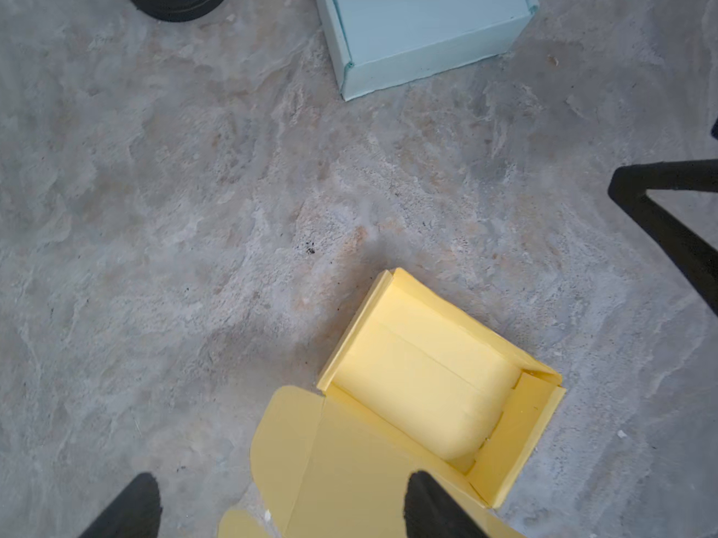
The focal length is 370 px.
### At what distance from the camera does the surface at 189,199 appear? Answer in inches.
12.1 in

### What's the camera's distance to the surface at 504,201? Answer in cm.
35.8 cm

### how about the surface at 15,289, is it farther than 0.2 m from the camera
yep

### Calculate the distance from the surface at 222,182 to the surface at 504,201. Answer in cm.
25.0 cm

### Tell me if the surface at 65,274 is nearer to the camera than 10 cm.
nope

